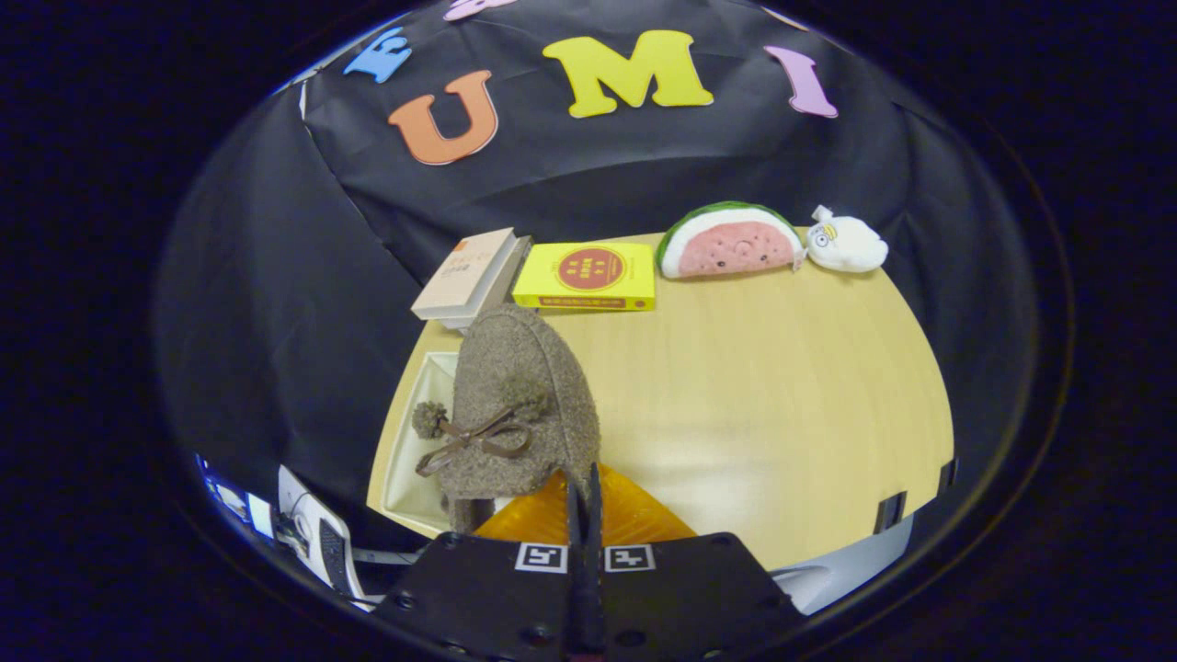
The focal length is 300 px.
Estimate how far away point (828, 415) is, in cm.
32.7
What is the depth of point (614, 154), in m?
0.613
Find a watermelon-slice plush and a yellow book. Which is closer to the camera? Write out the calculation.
Watermelon-slice plush: at (727, 240), depth ~ 48.3 cm
Yellow book: at (588, 275), depth ~ 55.9 cm
Comparison: 48.3 < 55.9
Closer to the camera: watermelon-slice plush
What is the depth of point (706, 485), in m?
0.314
